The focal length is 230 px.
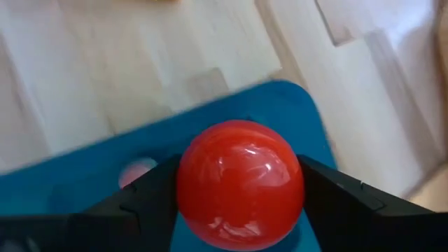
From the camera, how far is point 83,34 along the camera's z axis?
0.165 metres

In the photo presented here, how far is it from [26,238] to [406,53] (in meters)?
0.235

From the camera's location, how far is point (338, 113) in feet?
0.562

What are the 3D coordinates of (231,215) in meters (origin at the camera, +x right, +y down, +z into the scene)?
(0.003, 0.032, 0.080)

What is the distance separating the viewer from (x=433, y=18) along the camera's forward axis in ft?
0.582

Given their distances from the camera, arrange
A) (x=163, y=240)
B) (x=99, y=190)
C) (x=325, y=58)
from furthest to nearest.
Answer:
(x=325, y=58), (x=99, y=190), (x=163, y=240)

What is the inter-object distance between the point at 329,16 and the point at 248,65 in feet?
0.242

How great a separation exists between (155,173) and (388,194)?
7.7 cm

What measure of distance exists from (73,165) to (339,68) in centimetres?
20.2

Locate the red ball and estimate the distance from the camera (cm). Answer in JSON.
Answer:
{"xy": [240, 183], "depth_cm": 7.9}

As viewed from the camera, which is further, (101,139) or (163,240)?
(101,139)

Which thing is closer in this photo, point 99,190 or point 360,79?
point 99,190

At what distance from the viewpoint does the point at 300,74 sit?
0.561 ft

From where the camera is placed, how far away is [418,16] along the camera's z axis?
0.177 m

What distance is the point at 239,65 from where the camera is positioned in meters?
0.169

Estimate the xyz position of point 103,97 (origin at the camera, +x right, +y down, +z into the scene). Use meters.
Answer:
(-0.085, -0.020, 0.164)

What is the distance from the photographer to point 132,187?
7.2cm

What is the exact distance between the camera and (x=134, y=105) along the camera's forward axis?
0.539 feet
